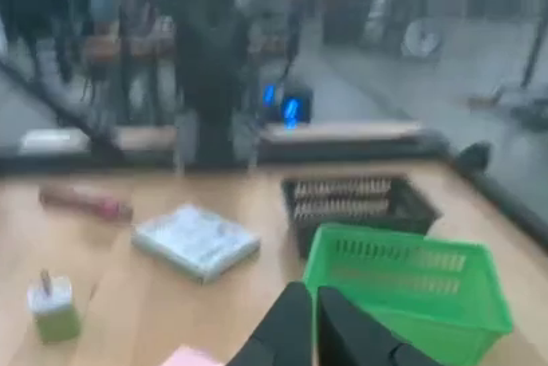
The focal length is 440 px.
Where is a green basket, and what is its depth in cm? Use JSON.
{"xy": [420, 280], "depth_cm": 40.8}
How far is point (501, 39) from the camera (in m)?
4.497
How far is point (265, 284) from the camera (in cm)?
42.6
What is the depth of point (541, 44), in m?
3.961
